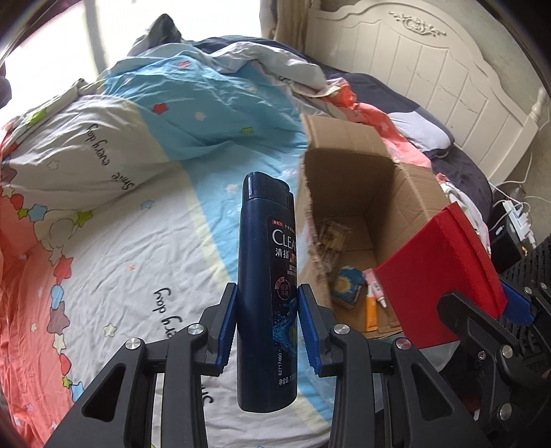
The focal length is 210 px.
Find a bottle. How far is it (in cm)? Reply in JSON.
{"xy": [265, 293], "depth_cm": 10.0}
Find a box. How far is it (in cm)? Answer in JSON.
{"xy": [406, 207], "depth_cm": 27.2}
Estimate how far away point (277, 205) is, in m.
0.121
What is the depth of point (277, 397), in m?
0.083
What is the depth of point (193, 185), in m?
0.454
